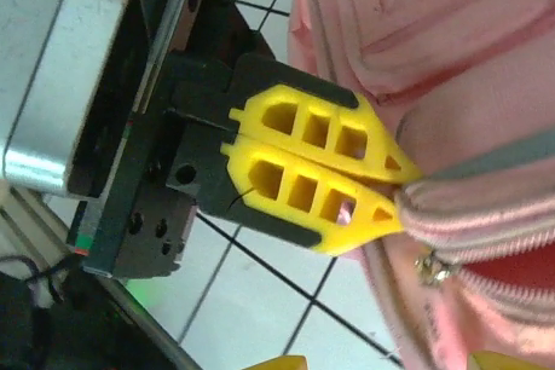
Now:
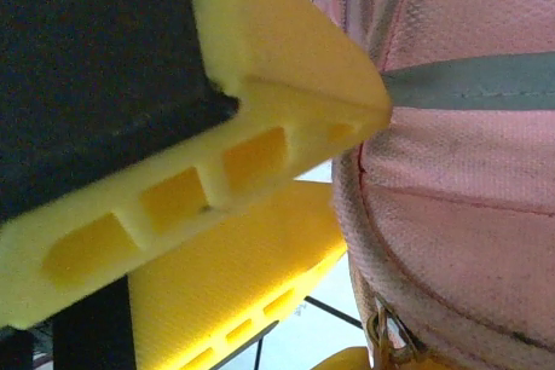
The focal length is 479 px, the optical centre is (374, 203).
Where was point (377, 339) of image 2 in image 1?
moved
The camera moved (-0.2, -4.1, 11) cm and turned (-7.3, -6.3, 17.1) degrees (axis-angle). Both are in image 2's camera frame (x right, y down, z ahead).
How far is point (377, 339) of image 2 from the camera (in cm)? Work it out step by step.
Same point in image 1: it moved, so can't triangulate
Estimated depth ≈ 8.5 cm
